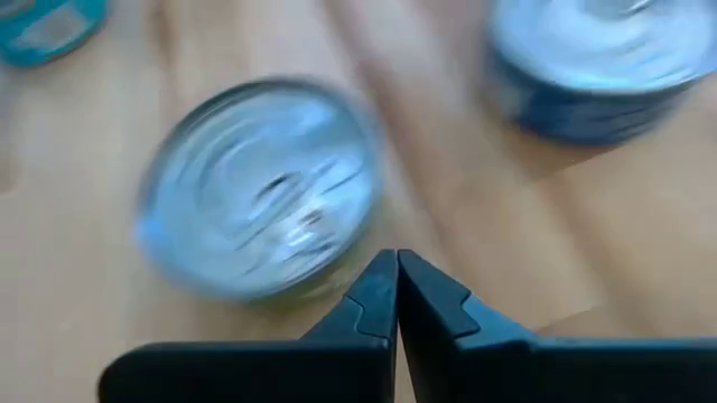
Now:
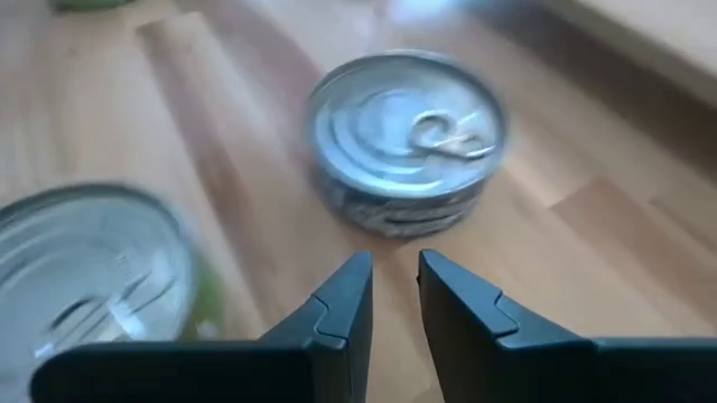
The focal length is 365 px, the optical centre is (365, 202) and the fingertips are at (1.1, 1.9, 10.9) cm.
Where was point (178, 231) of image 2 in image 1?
[358, 125]
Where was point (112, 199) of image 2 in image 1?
[295, 94]
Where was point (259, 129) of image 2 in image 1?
[411, 40]
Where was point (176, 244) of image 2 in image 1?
[357, 137]
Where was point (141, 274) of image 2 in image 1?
[328, 161]
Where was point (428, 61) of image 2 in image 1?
out of view
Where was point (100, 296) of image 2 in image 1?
[295, 176]
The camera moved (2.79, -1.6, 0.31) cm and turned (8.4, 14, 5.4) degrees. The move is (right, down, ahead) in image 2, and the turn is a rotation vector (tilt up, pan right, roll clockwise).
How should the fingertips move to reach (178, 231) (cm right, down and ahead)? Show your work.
Match in image 1: (358, 125)
Lens distortion: small
Without the rotation = (358, 125) rotated by (-8.4, -14, -5.4) degrees = (263, 183)
Parallax in x = 263 − 178 = 85 px
Pixels from centre = 263 − 365 = -102 px
Depth = (focal length × move right − pixels from centre × move ahead) ÷ parallax = (365 × 2.79 − (-102) × 0.31) ÷ 85 = (1018.35 − (-31.62)) ÷ 85 = 1049.97 ÷ 85 = 12.4 cm
Right of the camera = (x − centre x) × depth ÷ focal length = (178 − 365) × 12.4 ÷ 365 = -6.4 cm
Down from the camera = (y − centre y) × depth ÷ focal length = (231 − 202) × 12.4 ÷ 365 = 1.0 cm
Offset = (right, down, depth) − fingertips = (-6.4, 1.0, 12.4) − (1.1, 1.9, 10.9) = (-7.5, -0.9, 1.5) cm
Between the fingers? no
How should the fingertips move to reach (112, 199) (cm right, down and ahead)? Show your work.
Match in image 1: (295, 94)
Lens distortion: small
Without the rotation = (295, 94) rotated by (-8.4, -14, -5.4) degrees = (192, 156)
Parallax in x = 192 − 112 = 80 px
Pixels from centre = 192 − 365 = -173 px
Depth = (focal length × move right − pixels from centre × move ahead) ÷ parallax = (365 × 2.79 − (-173) × 0.31) ÷ 80 = (1018.35 − (-53.63)) ÷ 80 = 1071.98 ÷ 80 = 13.4 cm
Right of the camera = (x − centre x) × depth ÷ focal length = (112 − 365) × 13.4 ÷ 365 = -9.3 cm
Down from the camera = (y − centre y) × depth ÷ focal length = (199 − 202) × 13.4 ÷ 365 = -0.1 cm
Offset = (right, down, depth) − fingertips = (-9.3, -0.1, 13.4) − (1.1, 1.9, 10.9) = (-10.4, -2.0, 2.5) cm
Between the fingers? no
